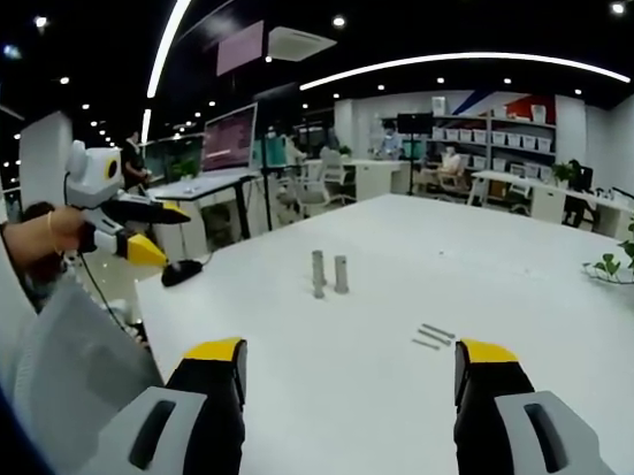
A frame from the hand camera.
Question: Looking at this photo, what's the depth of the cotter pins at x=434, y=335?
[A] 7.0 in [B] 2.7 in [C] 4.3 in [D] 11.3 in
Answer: [D] 11.3 in

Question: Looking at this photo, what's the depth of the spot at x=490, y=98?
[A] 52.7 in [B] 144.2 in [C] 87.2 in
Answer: [B] 144.2 in

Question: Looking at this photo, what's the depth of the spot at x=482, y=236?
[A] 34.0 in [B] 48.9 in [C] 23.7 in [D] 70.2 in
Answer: [C] 23.7 in

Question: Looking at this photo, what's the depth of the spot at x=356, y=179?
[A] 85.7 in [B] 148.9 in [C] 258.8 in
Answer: [B] 148.9 in

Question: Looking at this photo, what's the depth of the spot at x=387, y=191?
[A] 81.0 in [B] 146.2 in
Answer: [B] 146.2 in

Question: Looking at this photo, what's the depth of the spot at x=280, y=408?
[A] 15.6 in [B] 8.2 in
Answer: [B] 8.2 in

